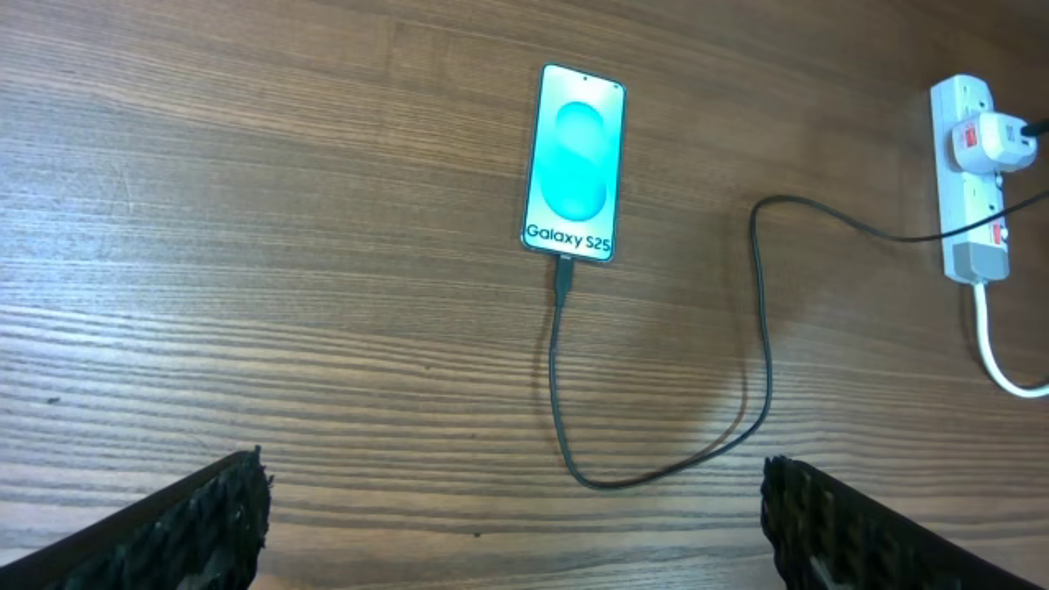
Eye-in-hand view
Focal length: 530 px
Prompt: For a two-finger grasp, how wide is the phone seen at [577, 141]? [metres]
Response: roughly 0.067 m

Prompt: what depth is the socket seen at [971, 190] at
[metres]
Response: roughly 0.499 m

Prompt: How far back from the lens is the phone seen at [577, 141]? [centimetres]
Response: roughly 39.4 cm

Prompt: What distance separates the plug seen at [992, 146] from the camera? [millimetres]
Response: roughly 472 mm

